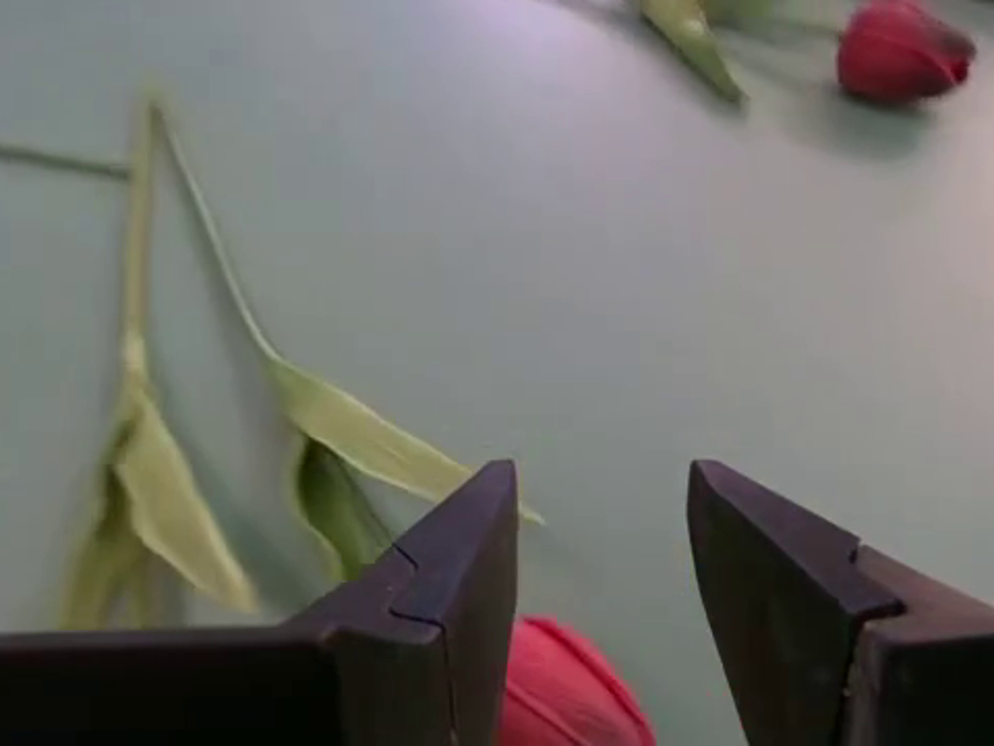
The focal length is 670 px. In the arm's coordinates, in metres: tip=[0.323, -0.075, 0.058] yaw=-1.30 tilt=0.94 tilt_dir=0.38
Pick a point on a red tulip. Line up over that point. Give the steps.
Red tulip: at (562, 680)
Where the gripper would land: (635, 593)
Offset right in the image ≈ -0.016 m
Offset up in the image ≈ -0.021 m
Image right, in the arm's axes = (cos(yaw), sin(yaw)) = (cos(-1.30), sin(-1.30)) = (0.267, -0.964)
Image up, in the arm's axes = (-sin(yaw), cos(yaw)) = (0.964, 0.267)
Move = offset right * image right + offset up * image up = -0.016 * (0.267, -0.964) + (-0.021) * (0.964, 0.267) = (-0.025, 0.010) m
New position = tip + move = (0.323, -0.075) + (-0.025, 0.010) = (0.298, -0.065) m
Distance to move = sqrt((-0.025)^2 + 0.010^2) = 0.027 m
Lined up to begin with (within 0.02 m)? 0.027 >= 0.02, so no
